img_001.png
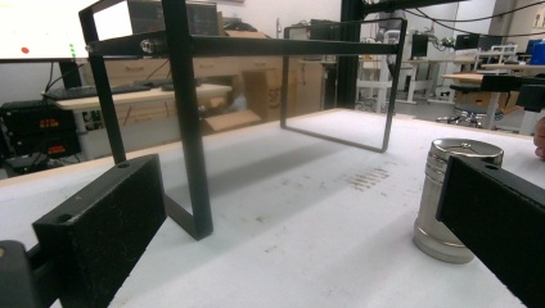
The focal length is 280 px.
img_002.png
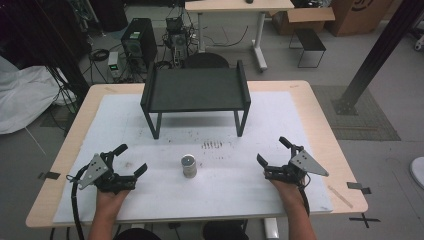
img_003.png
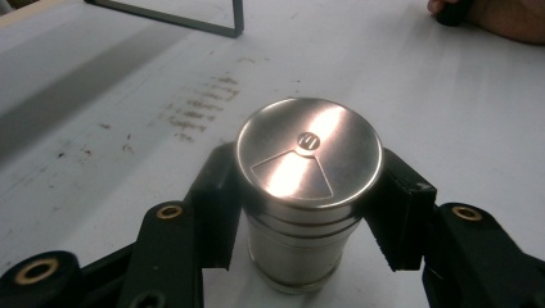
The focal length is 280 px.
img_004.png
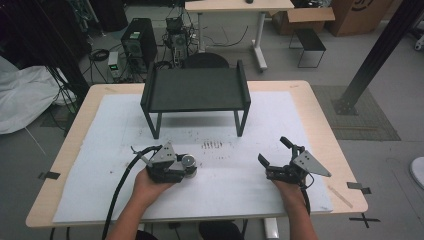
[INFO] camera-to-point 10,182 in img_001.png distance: 0.321 m
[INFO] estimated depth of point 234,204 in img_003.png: 0.082 m
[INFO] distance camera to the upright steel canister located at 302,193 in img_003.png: 0.057 m
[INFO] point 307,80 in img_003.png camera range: 0.225 m
